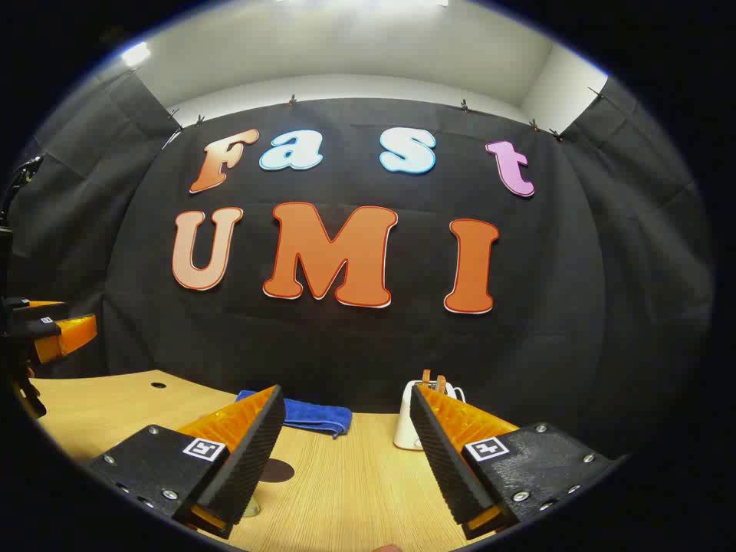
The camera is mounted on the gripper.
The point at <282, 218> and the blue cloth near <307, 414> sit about 64.8 cm from each other.
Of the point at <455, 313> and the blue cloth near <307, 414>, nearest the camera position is the blue cloth near <307, 414>.
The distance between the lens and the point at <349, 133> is 75.2 cm.
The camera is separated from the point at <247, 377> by 63.0 cm.
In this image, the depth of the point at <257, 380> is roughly 63.1 cm.
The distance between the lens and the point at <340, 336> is 65.4 cm.
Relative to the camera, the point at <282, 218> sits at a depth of 68.6 cm.
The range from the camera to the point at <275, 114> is 77.5 cm.
